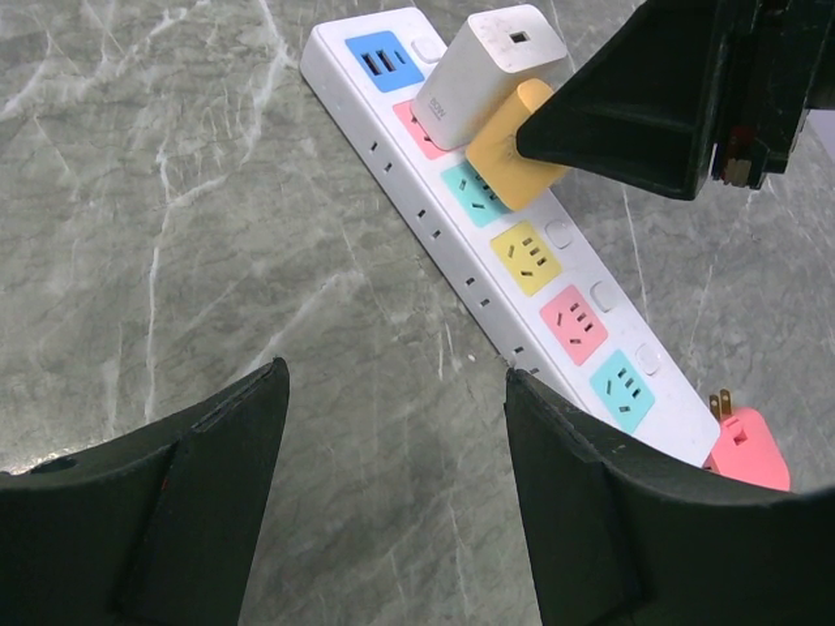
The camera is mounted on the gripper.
1. Looking at the gripper, is the yellow plug adapter off to its left or its right?
right
2. sideways offset the white plug block @ (526, 273) vs gripper
In centimeters, please. Roughly is fine. Number only. Count left as positive.
-6
3. Find the distance between the yellow plug adapter and the camera. In centimeters, please. Roughly is fine. Number only.
24
